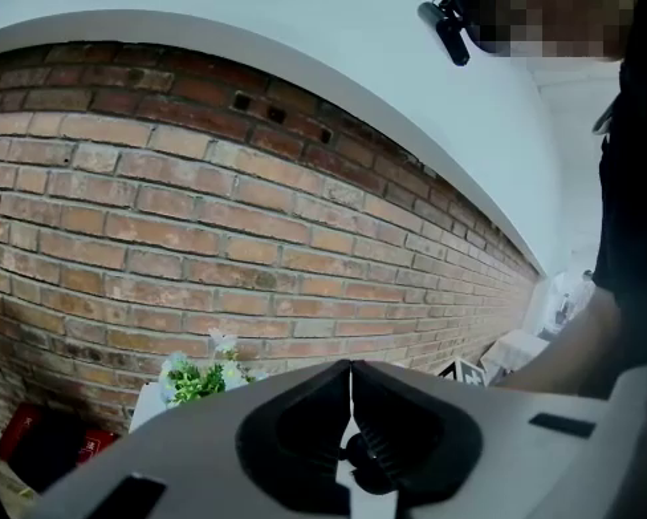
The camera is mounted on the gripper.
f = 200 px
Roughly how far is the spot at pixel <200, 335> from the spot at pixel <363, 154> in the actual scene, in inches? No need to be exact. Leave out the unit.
23

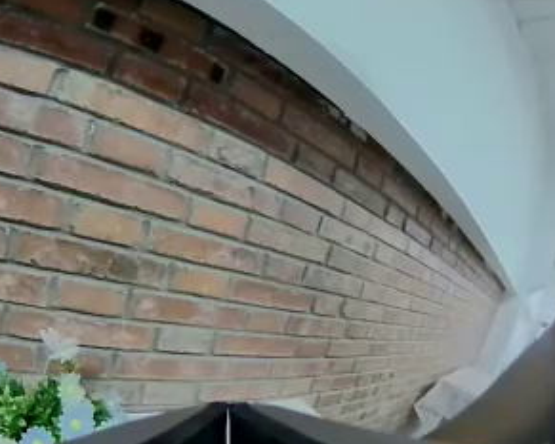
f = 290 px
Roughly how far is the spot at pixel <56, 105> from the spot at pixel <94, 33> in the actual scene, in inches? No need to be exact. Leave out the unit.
5

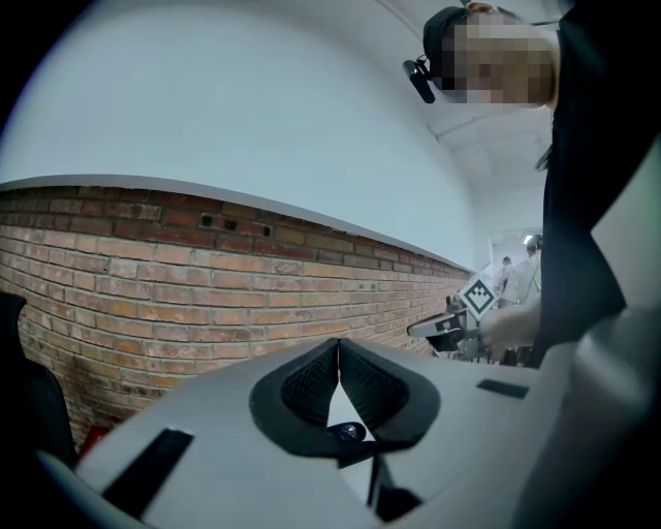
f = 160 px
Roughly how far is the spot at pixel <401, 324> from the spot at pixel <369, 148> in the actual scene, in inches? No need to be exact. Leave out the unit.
40

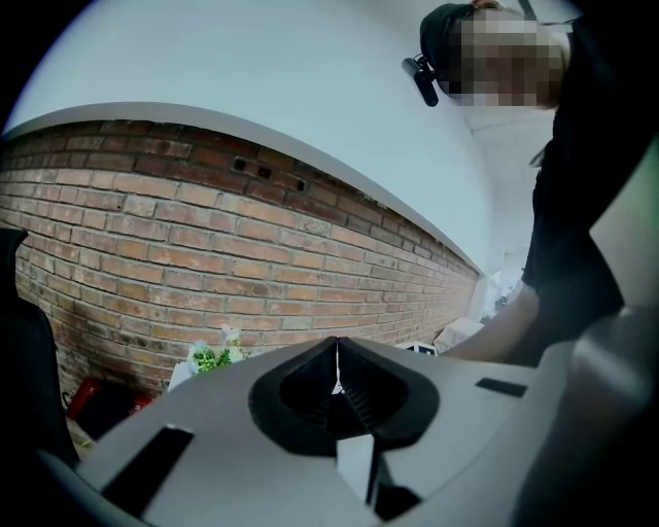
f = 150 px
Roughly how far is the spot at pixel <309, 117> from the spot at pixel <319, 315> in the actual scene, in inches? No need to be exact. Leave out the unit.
25

